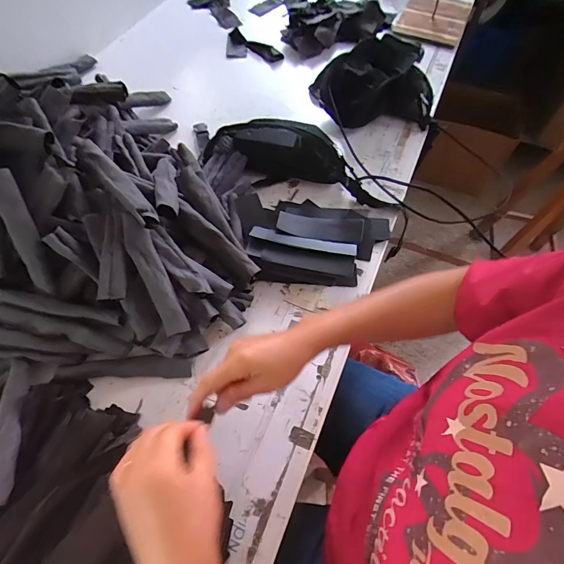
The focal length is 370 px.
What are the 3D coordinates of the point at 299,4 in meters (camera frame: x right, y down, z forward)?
(0.049, -0.771, 1.027)

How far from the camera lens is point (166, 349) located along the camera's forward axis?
0.514 meters

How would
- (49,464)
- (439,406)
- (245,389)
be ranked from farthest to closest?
(49,464) → (245,389) → (439,406)

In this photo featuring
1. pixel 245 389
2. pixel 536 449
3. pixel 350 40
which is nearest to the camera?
pixel 536 449

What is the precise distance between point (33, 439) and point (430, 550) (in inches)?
17.79

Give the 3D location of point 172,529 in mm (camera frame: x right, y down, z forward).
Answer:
(-82, 186, 278)

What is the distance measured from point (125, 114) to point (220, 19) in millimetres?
491

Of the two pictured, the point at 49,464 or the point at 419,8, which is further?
the point at 419,8

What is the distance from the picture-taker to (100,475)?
440 mm

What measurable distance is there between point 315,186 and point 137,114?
0.433 m

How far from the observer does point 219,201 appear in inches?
25.42

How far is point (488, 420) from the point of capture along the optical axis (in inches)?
10.79

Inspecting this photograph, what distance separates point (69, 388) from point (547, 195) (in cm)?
169.7

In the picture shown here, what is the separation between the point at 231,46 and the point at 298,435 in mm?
979

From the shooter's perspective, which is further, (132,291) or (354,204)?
(354,204)

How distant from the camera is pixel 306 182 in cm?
75.3

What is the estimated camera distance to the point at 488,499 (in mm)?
242

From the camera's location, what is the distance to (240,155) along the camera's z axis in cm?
69.8

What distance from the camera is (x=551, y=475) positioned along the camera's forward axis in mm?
218

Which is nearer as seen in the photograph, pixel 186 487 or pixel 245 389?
pixel 186 487

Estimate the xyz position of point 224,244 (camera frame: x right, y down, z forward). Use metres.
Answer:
(-0.091, -0.060, 0.587)

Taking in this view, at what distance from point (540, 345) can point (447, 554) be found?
0.164 metres

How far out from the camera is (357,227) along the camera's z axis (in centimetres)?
65.3
